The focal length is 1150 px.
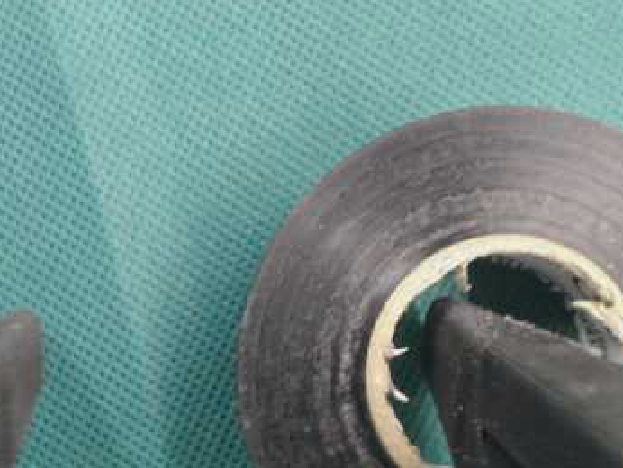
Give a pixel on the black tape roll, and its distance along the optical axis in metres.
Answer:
(524, 170), 0.150 metres

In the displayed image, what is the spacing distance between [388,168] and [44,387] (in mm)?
58

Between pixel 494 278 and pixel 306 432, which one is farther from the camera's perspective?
pixel 494 278

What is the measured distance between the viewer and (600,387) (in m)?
0.12

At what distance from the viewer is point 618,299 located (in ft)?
0.49

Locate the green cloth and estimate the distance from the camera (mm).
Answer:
(2, 89), 163 mm

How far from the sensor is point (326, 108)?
0.17 m

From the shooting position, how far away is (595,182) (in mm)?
151

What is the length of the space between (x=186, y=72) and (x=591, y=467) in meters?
0.09

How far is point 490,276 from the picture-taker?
0.548 ft

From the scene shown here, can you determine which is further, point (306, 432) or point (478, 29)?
point (478, 29)

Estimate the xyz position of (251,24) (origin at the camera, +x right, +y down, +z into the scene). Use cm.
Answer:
(-0.9, -3.0, 16.6)

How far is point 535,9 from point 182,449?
81mm

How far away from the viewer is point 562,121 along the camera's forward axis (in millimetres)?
151

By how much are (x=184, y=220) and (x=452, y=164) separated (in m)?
0.04

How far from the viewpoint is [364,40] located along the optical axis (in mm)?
167

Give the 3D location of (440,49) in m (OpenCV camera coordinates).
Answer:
(0.018, -0.026, 0.168)

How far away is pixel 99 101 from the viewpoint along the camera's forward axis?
164 mm
